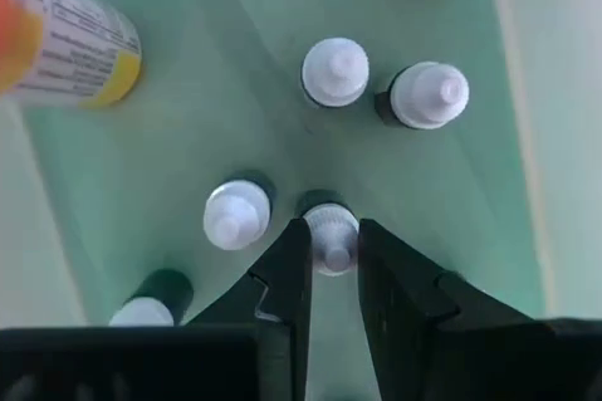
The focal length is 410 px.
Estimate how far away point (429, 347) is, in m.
0.063
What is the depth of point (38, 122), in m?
0.140
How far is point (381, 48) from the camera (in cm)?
13.8
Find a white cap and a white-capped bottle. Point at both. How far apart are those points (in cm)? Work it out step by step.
White cap: pixel (336, 60), depth: about 9.9 cm
White-capped bottle: pixel (425, 98), depth: about 10.1 cm
Difference in the image plane: about 2.4 cm
Depth difference = 10.1 - 9.9 = 0.2 cm
Distance = sqrt(difference in the image plane^2 + depth difference^2) = sqrt(2.4^2 + 0.2^2) = 2.4 cm
